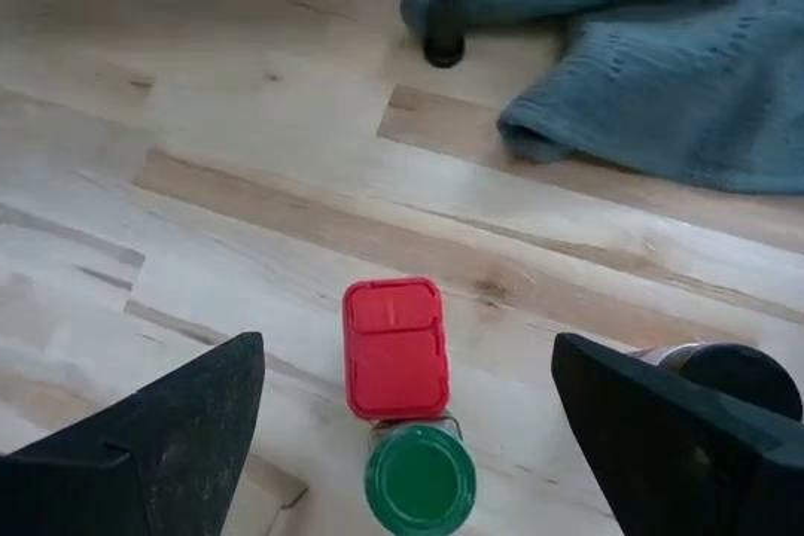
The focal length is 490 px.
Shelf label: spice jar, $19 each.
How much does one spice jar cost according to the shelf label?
One spice jar costs $19.
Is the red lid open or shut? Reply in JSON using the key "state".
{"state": "shut"}
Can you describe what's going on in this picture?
The view looks down on a light wooden surface between two dark gripper fingers. A container with a red rectangular lid and another with a round green lid stand close together near the bottom middle, and a black-topped container is partly hidden behind the right finger. A blue-grey cloth lies at the top right.
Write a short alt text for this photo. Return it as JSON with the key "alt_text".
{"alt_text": "Two dark gripper fingers over a pale wooden surface with lidded containers and a blue-grey cloth"}
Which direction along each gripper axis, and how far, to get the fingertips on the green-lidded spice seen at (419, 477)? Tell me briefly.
0.010 meters right, 0.088 meters down and 0.054 meters forward.
